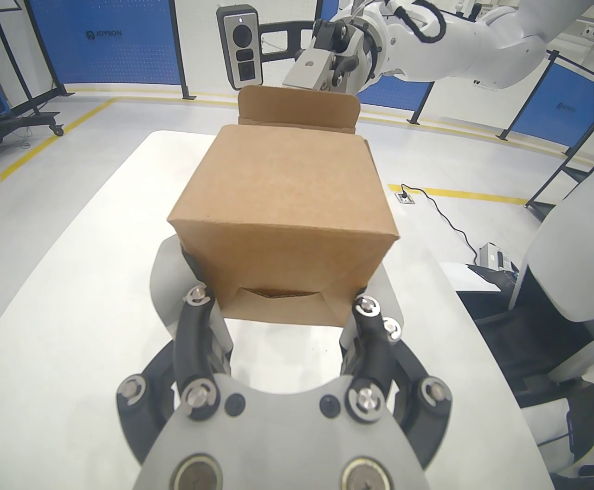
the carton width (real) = 8 centimetres.
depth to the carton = 9 centimetres.
